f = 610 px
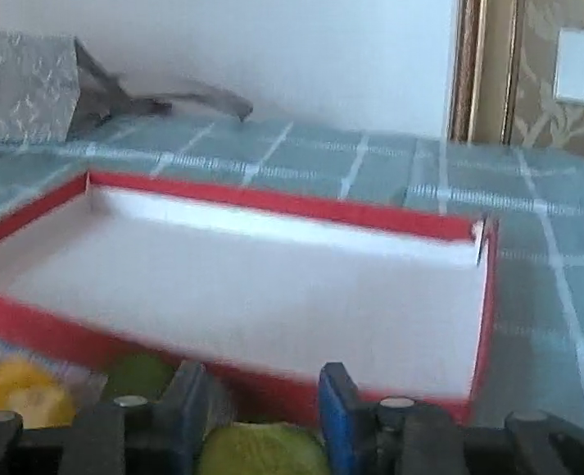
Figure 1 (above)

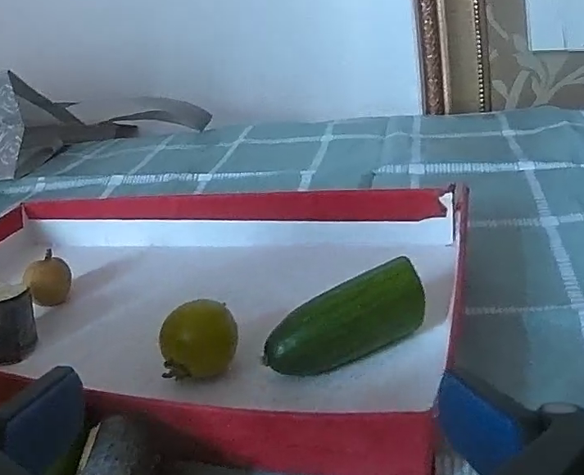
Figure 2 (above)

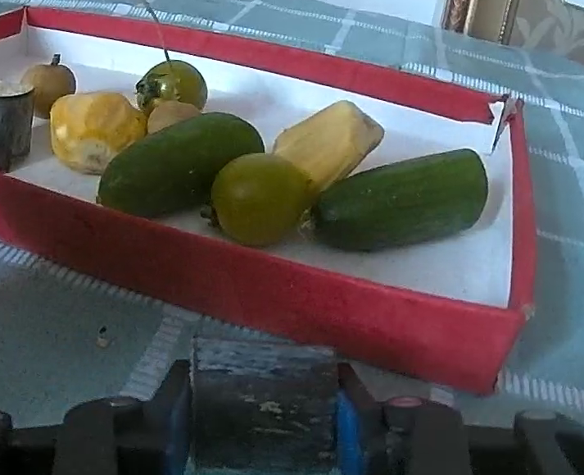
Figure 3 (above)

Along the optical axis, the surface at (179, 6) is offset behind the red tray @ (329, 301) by 13 inches.
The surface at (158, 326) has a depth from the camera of 8 inches.
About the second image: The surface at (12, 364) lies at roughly 11 inches from the camera.
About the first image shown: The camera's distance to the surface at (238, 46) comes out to 34 inches.
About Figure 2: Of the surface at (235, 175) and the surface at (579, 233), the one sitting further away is the surface at (235, 175).
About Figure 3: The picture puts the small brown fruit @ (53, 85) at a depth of 11 inches.
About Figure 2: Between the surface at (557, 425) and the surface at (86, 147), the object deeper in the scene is the surface at (86, 147).
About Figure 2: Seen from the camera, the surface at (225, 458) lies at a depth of 8 inches.
